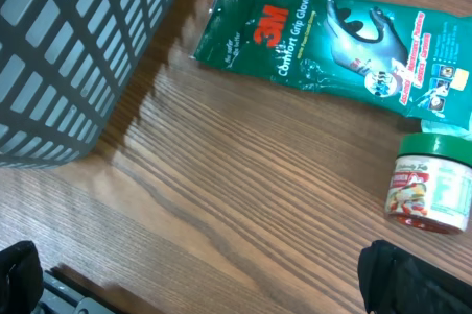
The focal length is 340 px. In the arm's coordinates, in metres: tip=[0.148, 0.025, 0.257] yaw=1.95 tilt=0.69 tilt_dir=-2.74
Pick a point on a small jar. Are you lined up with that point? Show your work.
Small jar: pixel (430, 192)
Where the gripper would land, going straight down: (209, 232)
Offset right in the image ≈ 0.201 m
Offset up in the image ≈ 0.037 m
Image right, in the arm's axes = (cos(yaw), sin(yaw)) = (cos(1.95), sin(1.95)) = (-0.370, 0.929)
Image up, in the arm's axes = (-sin(yaw), cos(yaw)) = (-0.929, -0.370)
Move = offset right × image right + offset up × image up = 0.201 × (-0.370, 0.929) + 0.037 × (-0.929, -0.370) = (-0.109, 0.173) m
New position = tip + move = (0.148, 0.025) + (-0.109, 0.173) = (0.039, 0.198) m
Distance to move = √((-0.109)² + 0.173²) = 0.204 m
Lined up (within 0.02 m)? 0.204 ≥ 0.02, so no
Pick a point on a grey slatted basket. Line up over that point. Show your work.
Grey slatted basket: pixel (1, 101)
Where the gripper would land, going straight down: (209, 232)
Offset right in the image ≈ -0.111 m
Offset up in the image ≈ 0.073 m
Image right, in the arm's axes = (cos(yaw), sin(yaw)) = (cos(1.95), sin(1.95)) = (-0.370, 0.929)
Image up, in the arm's axes = (-sin(yaw), cos(yaw)) = (-0.929, -0.370)
Move = offset right × image right + offset up × image up = -0.111 × (-0.370, 0.929) + 0.073 × (-0.929, -0.370) = (-0.027, -0.130) m
New position = tip + move = (0.148, 0.025) + (-0.027, -0.130) = (0.121, -0.105) m
Distance to move = √((-0.027)² + (-0.130)²) = 0.133 m
Lined up before moving (within 0.02 m)? 0.133 ≥ 0.02, so no
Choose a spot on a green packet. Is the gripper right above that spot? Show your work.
Green packet: pixel (384, 54)
Where the gripper would land, going straight down: (209, 232)
Offset right in the image ≈ 0.190 m
Offset up in the image ≈ 0.189 m
Image right, in the arm's axes = (cos(yaw), sin(yaw)) = (cos(1.95), sin(1.95)) = (-0.370, 0.929)
Image up, in the arm's axes = (-sin(yaw), cos(yaw)) = (-0.929, -0.370)
Move = offset right × image right + offset up × image up = 0.190 × (-0.370, 0.929) + 0.189 × (-0.929, -0.370) = (-0.246, 0.107) m
New position = tip + move = (0.148, 0.025) + (-0.246, 0.107) = (-0.098, 0.132) m
Distance to move = √((-0.246)² + 0.107²) = 0.268 m
Lined up (within 0.02 m)? 0.268 ≥ 0.02, so no
